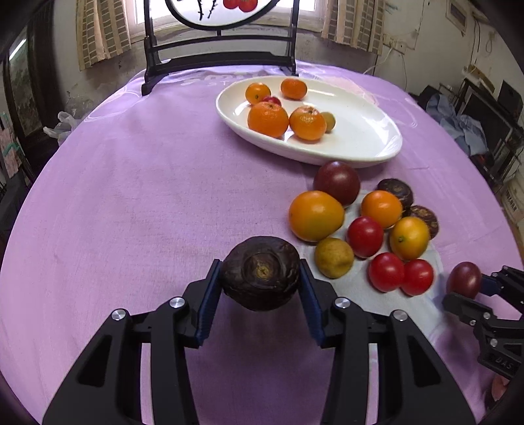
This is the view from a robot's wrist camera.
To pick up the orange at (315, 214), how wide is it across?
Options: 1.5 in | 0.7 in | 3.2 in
1.5 in
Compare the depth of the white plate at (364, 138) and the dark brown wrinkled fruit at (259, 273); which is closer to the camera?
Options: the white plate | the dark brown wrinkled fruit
the dark brown wrinkled fruit
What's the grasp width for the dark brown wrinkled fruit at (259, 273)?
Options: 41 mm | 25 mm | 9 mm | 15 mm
41 mm
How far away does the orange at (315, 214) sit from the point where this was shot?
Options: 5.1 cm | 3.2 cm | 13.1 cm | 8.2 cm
13.1 cm
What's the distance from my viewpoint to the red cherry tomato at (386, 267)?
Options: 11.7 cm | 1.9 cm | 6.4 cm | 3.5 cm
11.7 cm
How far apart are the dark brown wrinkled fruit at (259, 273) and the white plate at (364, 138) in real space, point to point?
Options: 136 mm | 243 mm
243 mm
